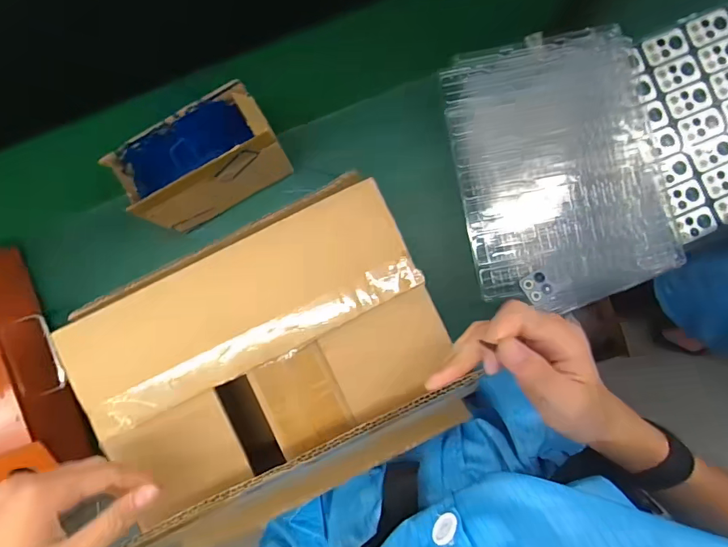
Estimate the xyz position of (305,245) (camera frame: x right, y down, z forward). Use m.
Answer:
(-0.047, -0.023, 0.354)

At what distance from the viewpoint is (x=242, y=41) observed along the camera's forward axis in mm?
924

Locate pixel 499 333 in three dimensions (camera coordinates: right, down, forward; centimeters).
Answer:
(8.2, 3.6, 26.4)

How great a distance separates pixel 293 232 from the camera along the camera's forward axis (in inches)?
13.96

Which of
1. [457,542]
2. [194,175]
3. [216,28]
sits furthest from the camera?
[216,28]

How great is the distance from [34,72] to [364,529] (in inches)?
36.38

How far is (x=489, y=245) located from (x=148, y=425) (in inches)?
17.50

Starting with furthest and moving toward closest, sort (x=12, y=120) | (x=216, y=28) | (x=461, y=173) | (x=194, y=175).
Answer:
(x=216, y=28) → (x=12, y=120) → (x=461, y=173) → (x=194, y=175)

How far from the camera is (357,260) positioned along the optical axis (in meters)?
0.36

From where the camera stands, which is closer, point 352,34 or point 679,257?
point 679,257

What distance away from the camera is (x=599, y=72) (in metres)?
0.58

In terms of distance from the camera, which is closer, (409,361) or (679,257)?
(409,361)

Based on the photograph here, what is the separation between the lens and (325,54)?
2.850ft

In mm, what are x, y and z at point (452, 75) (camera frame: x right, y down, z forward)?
(117, -260, 576)

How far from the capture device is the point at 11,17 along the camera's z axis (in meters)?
0.72

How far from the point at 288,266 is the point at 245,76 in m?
0.67

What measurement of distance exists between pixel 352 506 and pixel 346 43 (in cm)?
80.3

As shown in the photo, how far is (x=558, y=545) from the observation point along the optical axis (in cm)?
23.4

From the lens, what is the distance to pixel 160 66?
914 mm

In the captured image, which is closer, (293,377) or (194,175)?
(293,377)

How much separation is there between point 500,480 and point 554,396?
0.07m

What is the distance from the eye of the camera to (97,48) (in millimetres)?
842

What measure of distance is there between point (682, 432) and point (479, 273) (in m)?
1.97
